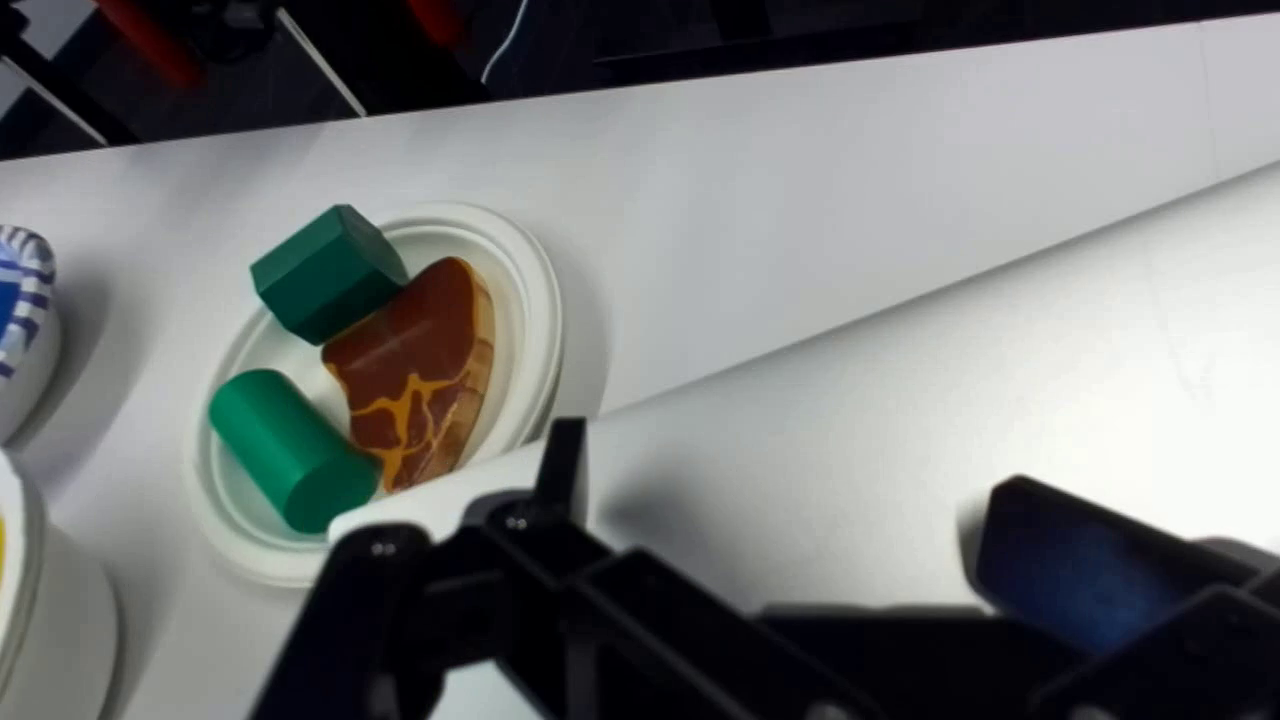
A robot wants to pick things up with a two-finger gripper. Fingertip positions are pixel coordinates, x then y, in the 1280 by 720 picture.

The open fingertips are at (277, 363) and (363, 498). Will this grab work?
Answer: Yes

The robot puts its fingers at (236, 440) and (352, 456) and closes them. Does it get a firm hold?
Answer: No

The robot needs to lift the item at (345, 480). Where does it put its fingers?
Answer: [[234, 507], [347, 390]]

